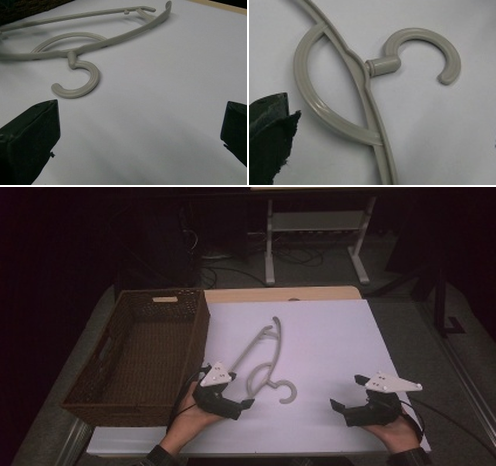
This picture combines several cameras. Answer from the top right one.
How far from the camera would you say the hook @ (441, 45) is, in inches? 9.4
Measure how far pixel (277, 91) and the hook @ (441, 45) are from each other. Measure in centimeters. 15.2
